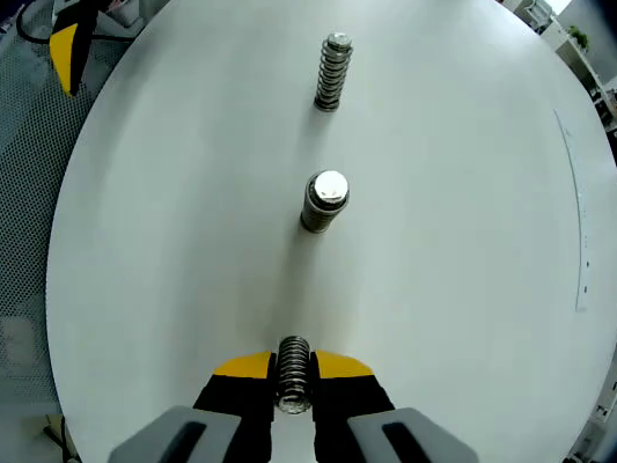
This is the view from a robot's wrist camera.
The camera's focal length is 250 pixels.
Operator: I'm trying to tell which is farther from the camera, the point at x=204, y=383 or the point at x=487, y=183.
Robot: point at x=487, y=183
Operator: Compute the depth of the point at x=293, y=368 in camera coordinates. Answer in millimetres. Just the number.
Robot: 90
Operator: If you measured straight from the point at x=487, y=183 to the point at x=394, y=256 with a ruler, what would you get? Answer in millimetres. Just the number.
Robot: 105
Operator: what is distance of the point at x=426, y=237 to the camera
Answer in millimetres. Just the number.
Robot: 140
